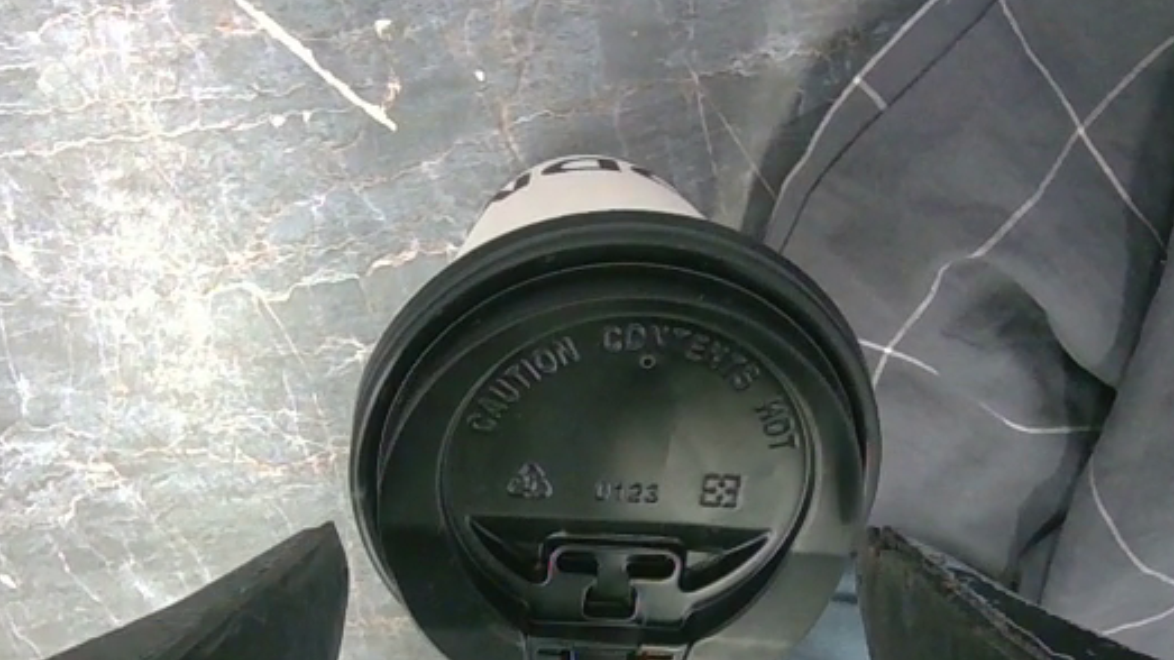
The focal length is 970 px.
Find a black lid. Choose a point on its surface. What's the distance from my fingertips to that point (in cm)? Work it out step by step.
Where the fingertips would meet: at (599, 548), depth ~ 15.0 cm
Black lid: at (616, 454), depth ~ 15.2 cm
Forward = object depth - fingertip depth = 15.2 - 15.0 = 0.2 cm
Right of the fingertips ~ 0.3 cm
Down from the fingertips ~ -1.4 cm
Total distance = sqrt(forward**2 + right**2 + down**2) = sqrt(0.2**2 + 0.3**2 + (-1.4)**2) = 1.4 cm
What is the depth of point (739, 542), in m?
0.16
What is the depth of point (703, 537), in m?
0.16
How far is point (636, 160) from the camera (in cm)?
24.6
